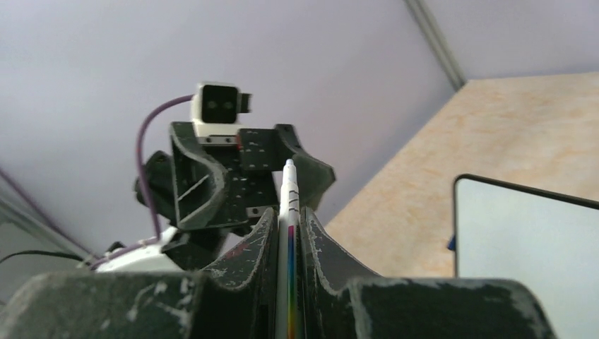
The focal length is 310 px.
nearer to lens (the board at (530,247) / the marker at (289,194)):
the marker
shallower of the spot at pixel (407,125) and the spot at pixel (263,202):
the spot at pixel (263,202)
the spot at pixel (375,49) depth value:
812mm
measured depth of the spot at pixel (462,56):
833mm
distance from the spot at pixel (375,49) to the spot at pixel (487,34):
263mm
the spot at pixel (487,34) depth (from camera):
726mm
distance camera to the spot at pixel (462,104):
801mm
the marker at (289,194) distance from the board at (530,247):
277mm
